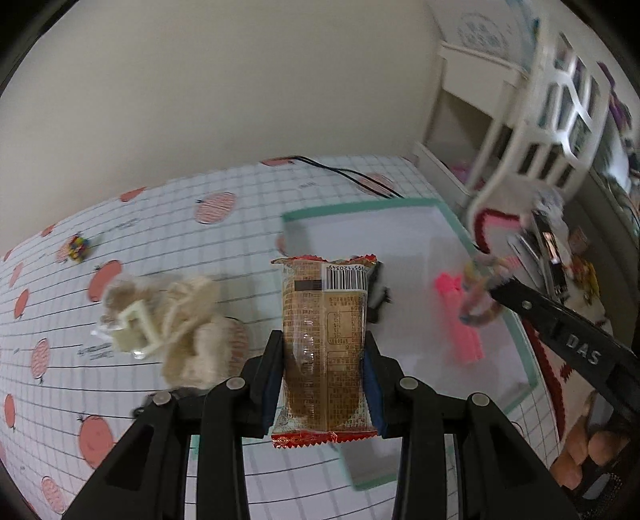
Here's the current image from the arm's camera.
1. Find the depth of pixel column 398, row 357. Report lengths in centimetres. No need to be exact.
roughly 22 cm
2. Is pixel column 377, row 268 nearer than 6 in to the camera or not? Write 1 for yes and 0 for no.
0
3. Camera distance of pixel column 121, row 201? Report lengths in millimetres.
roughly 337 mm
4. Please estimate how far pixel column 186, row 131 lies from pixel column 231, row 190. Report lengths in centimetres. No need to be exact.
roughly 19 cm
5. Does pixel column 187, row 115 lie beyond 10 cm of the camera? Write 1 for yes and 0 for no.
1
